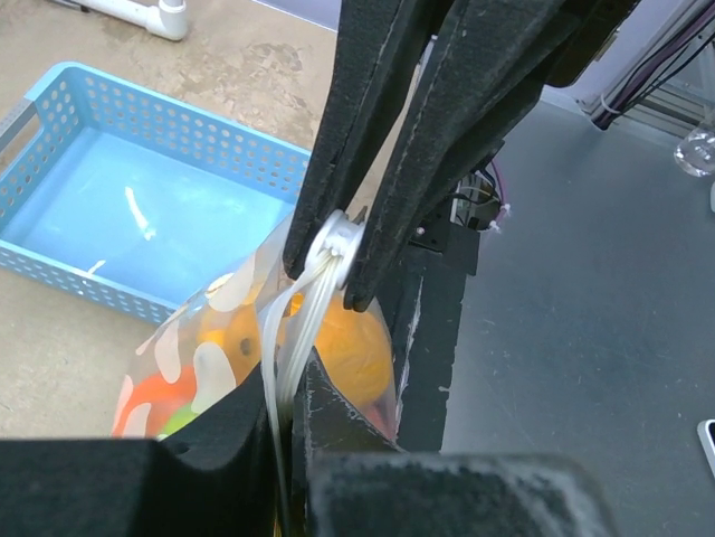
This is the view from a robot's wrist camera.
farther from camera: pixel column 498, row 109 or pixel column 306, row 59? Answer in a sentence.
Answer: Pixel column 306, row 59 is more distant.
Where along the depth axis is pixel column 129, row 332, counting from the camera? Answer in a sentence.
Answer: Pixel column 129, row 332 sits about 43.2 cm away.
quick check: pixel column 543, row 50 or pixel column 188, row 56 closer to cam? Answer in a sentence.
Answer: That's pixel column 543, row 50.
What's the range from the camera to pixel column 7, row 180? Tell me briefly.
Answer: 42.3 cm.
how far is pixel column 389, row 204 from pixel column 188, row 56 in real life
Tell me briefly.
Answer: 64.2 cm
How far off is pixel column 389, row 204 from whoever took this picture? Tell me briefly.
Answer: 9.1 cm.
